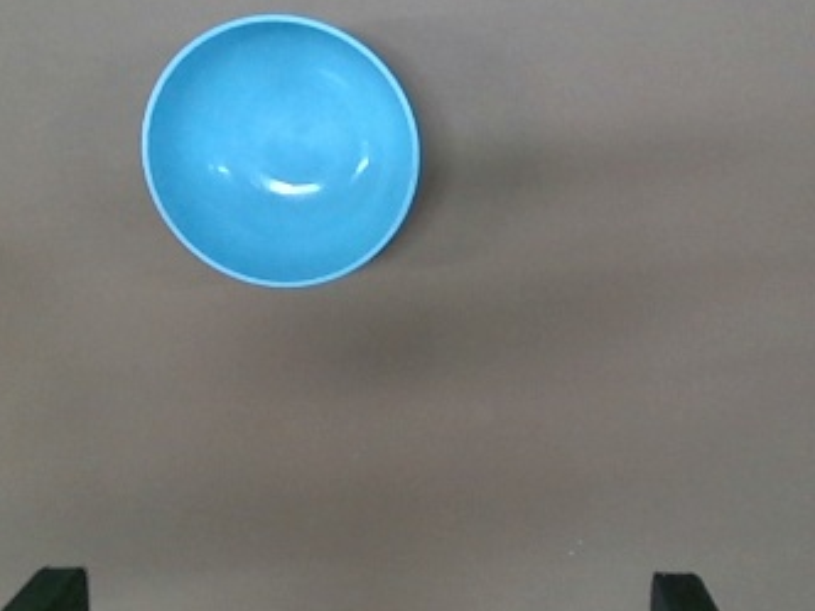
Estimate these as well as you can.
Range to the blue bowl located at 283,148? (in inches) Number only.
20
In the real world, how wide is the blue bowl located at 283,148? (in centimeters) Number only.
13
